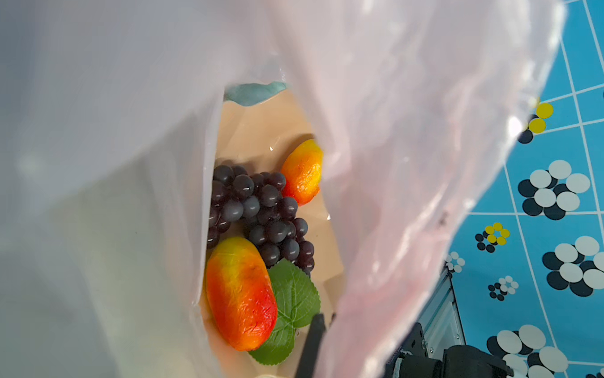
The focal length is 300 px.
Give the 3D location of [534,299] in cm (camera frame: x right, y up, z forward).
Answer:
(49.0, -21.7, 61.9)

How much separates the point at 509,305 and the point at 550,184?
0.26m

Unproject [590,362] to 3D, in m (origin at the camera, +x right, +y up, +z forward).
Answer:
(0.564, -0.317, 0.577)

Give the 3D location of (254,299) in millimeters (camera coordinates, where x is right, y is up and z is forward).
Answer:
(-32, -73, 230)

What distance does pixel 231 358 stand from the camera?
23.1cm

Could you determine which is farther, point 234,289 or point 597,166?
point 597,166

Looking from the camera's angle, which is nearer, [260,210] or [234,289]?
[234,289]

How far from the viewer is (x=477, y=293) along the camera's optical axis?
690mm

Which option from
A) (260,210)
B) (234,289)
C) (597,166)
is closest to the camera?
(234,289)

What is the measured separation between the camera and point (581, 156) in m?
0.52

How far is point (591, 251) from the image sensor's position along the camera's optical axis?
0.54 m

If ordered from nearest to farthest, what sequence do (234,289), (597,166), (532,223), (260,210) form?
(234,289) < (260,210) < (597,166) < (532,223)

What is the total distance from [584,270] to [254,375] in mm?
657

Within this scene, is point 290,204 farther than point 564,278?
No

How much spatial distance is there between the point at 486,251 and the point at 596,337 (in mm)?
226

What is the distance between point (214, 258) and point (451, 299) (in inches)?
25.92

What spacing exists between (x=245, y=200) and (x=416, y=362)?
379mm

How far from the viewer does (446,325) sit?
26.28 inches

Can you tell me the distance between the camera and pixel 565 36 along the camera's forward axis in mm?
503

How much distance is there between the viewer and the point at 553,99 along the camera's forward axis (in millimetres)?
533

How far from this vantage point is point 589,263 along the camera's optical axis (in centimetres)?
54.5

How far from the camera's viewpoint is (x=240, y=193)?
255 mm

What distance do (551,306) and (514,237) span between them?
0.14 m
